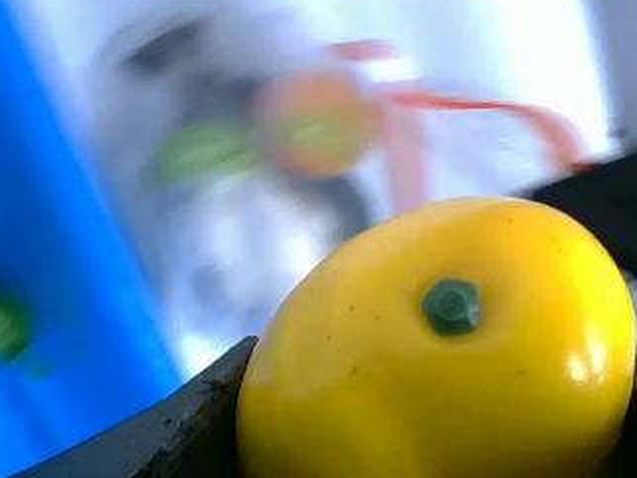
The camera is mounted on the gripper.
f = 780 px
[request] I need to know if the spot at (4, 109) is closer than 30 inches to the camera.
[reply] yep
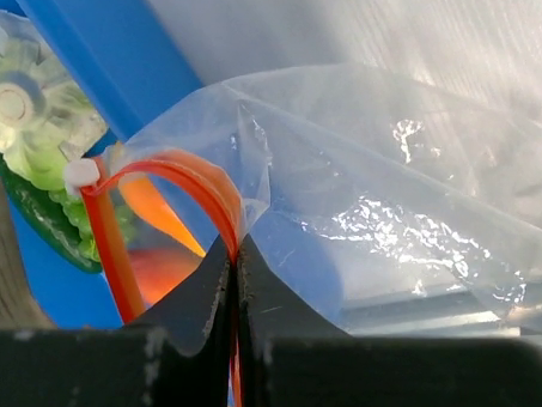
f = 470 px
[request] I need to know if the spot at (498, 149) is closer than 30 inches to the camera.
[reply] yep
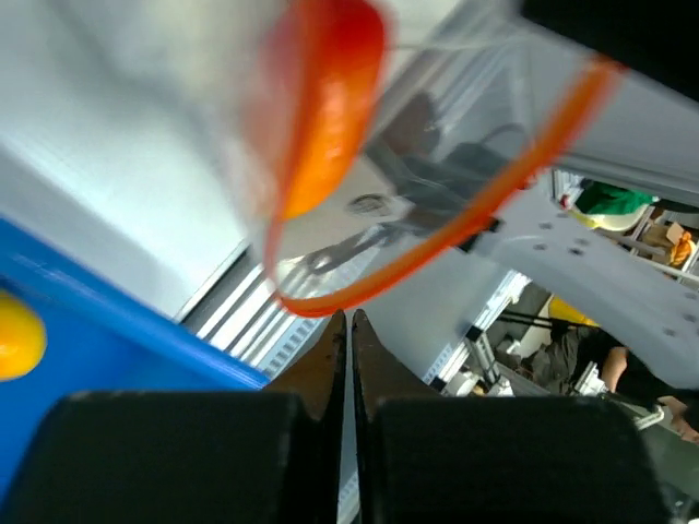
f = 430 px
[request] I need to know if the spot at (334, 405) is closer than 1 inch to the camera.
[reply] nope
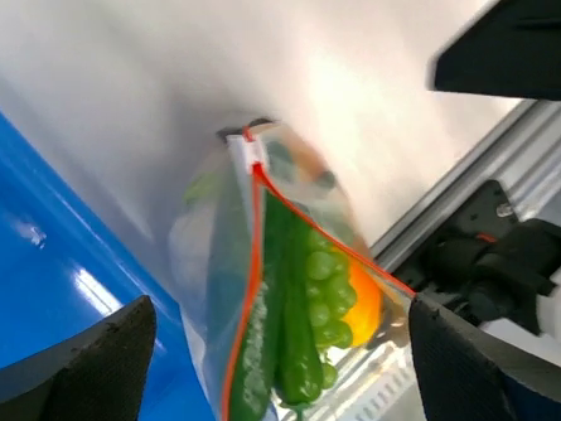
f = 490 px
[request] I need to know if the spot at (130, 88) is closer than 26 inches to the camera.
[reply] yep
